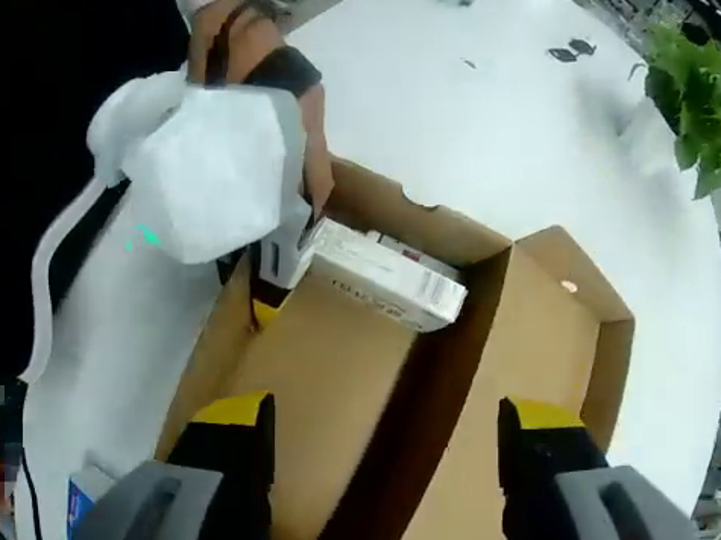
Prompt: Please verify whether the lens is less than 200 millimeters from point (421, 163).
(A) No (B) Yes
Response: A

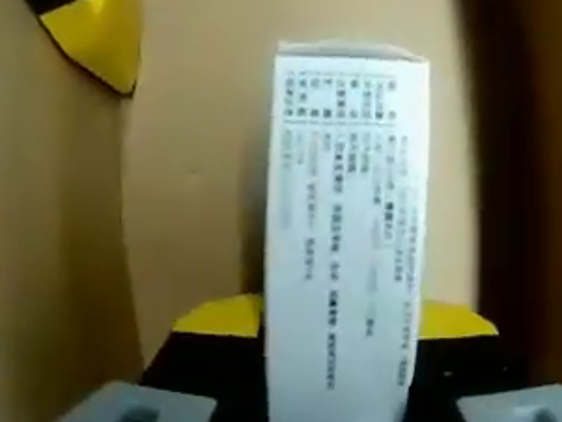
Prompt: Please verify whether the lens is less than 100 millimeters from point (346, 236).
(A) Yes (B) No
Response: A

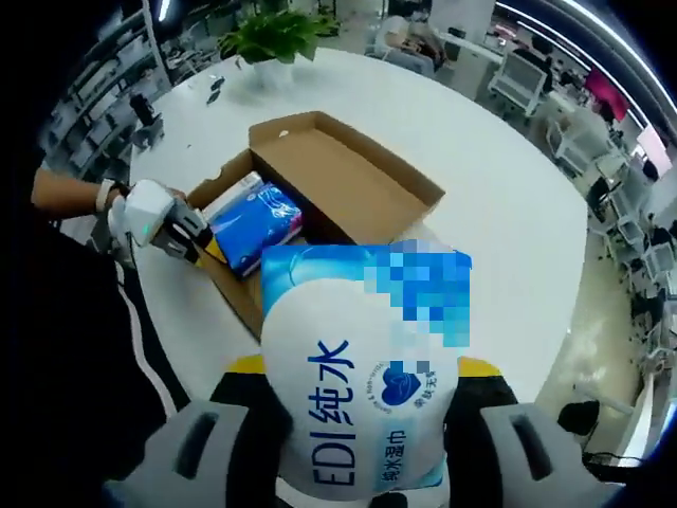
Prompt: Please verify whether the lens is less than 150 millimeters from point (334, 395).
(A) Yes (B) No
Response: A

